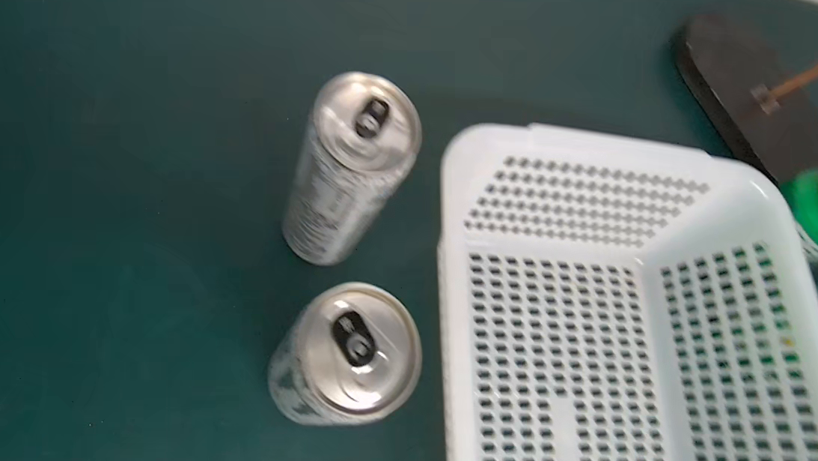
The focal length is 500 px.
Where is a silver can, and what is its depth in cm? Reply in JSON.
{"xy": [346, 358], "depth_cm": 21.7}
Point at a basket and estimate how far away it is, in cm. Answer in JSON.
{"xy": [641, 367], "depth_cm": 40.1}
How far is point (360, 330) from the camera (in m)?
0.22
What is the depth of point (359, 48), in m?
0.43
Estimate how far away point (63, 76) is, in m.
0.36
